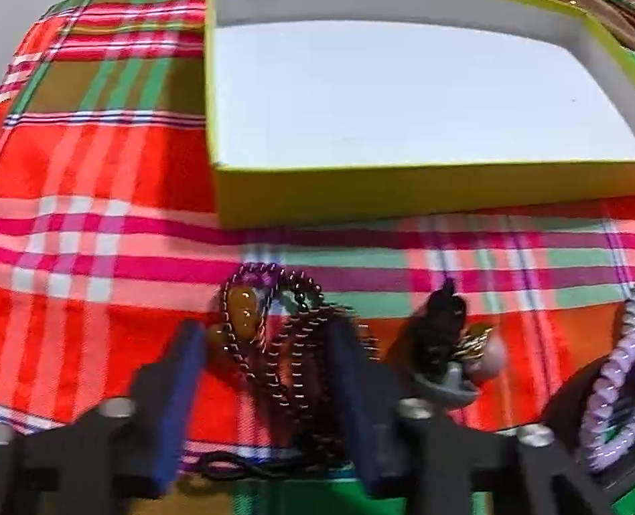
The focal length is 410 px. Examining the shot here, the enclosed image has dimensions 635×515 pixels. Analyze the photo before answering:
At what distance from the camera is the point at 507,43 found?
22.9cm

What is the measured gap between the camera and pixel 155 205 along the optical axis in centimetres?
14.0

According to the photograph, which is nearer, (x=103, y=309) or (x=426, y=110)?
(x=103, y=309)

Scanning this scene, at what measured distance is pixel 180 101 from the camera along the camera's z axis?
170 millimetres

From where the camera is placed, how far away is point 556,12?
226 millimetres

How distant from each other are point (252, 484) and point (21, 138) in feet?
0.56

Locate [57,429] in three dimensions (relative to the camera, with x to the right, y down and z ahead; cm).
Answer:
(-5.2, 3.7, 6.8)

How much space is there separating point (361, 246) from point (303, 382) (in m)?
0.05

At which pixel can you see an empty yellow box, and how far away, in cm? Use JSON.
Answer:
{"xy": [404, 192], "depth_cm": 13.4}

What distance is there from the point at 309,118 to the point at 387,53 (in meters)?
0.07

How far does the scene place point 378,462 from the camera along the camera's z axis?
0.07 m

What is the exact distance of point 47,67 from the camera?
0.17 meters

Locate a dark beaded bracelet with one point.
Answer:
(297,339)

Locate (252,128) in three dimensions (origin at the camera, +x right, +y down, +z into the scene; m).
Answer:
(-0.027, -0.054, 0.166)

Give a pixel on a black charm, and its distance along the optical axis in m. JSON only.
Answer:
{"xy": [444, 339], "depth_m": 0.119}

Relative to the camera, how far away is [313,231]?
143 mm

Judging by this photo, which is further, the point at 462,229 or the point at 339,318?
the point at 462,229

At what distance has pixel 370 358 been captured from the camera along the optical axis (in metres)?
0.10

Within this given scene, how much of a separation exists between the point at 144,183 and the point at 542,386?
0.17 m

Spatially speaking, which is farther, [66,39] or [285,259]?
[66,39]
